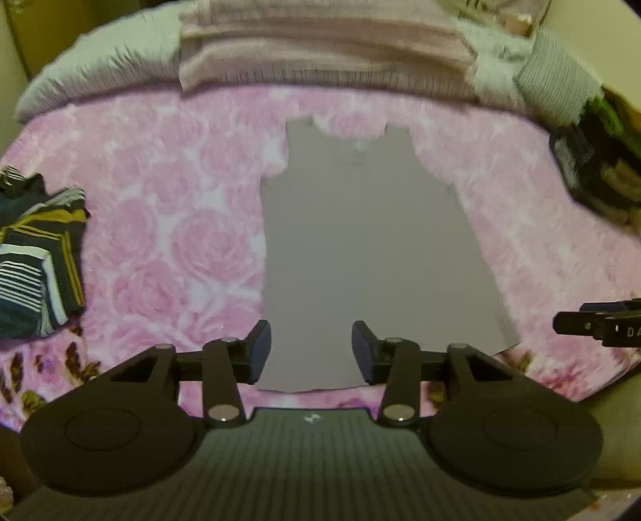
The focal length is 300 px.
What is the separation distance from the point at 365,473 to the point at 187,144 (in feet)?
1.910

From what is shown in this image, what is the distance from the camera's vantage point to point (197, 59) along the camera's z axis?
20.38 inches

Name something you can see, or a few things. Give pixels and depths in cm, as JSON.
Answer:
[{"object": "pink rose-patterned blanket", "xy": [168, 224], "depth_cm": 40.9}]

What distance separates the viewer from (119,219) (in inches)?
15.94

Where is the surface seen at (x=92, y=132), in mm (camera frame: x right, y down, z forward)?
(-538, -295, 519)

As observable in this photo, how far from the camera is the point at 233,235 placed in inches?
16.16

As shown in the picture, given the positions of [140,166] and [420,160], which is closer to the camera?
[140,166]

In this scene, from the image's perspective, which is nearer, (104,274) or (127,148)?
(104,274)

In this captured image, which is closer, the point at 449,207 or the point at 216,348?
the point at 216,348

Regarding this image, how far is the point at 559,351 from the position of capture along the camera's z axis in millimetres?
359

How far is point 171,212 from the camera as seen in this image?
42.1 centimetres

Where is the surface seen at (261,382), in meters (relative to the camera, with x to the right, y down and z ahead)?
(-0.062, 0.146, 0.311)

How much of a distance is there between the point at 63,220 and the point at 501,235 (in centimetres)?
76.6

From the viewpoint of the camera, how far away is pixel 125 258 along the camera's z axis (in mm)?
370

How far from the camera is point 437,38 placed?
0.529 m

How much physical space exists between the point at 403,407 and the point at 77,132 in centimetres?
84.5

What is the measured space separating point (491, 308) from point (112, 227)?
0.608m

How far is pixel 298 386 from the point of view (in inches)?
12.43
